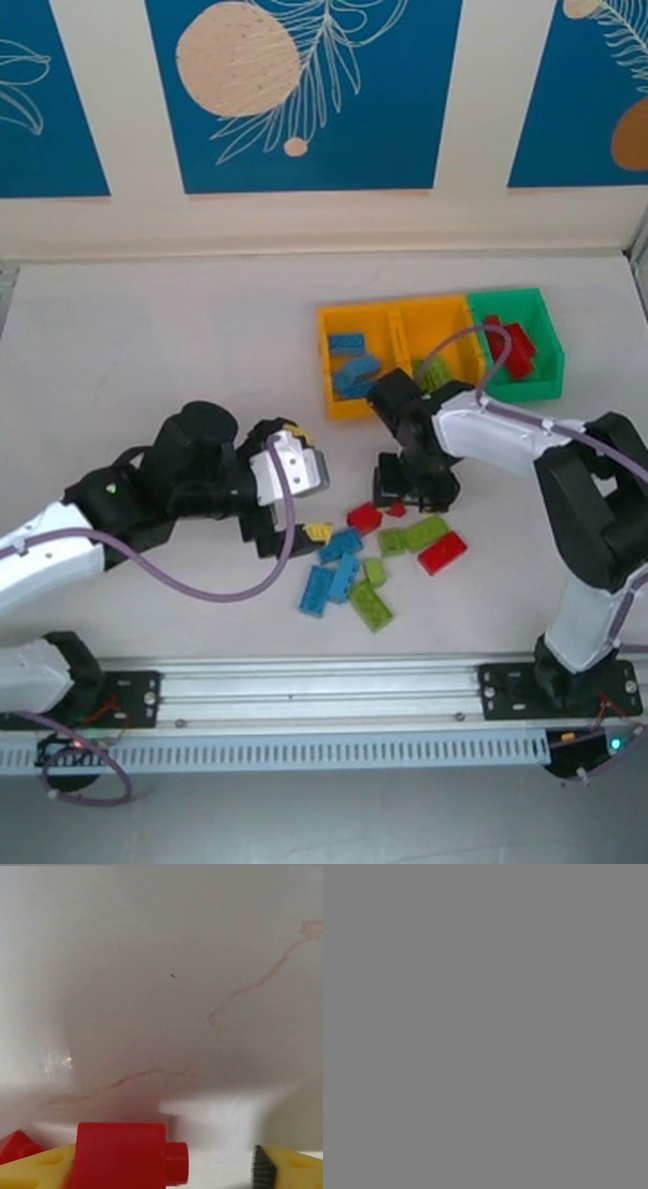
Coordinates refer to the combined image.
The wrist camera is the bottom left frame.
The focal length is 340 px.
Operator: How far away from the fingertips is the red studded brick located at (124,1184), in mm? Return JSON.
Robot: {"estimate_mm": 26}
